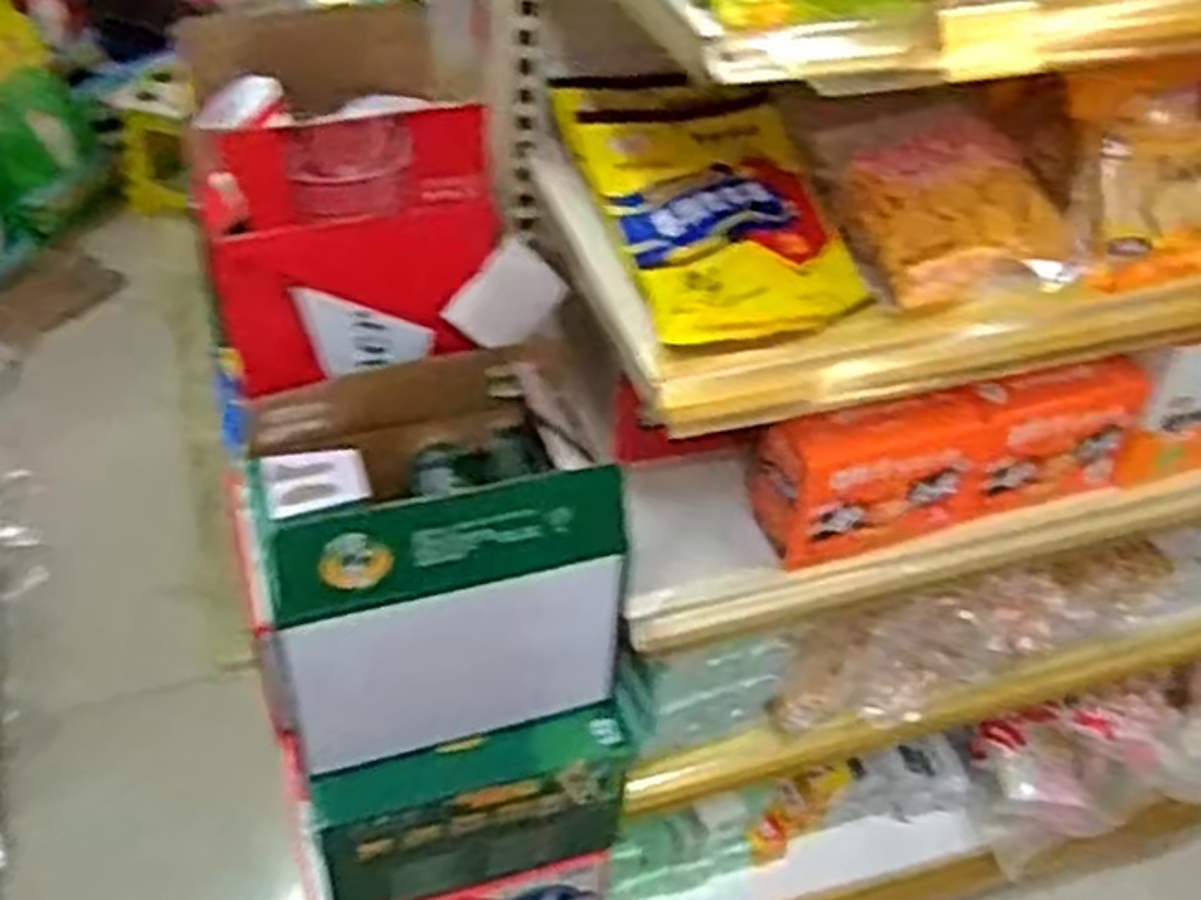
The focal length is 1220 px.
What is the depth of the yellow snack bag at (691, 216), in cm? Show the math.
Edges: (648, 80), (779, 340)
Real span ~ 22.3 cm
Span in the image = sqrt((779 - 648)**2 + (340 - 80)**2) = 291 px
Distance = focal length * real span / span in the image = 1220 * 22.3 / 291 = 93.5 cm
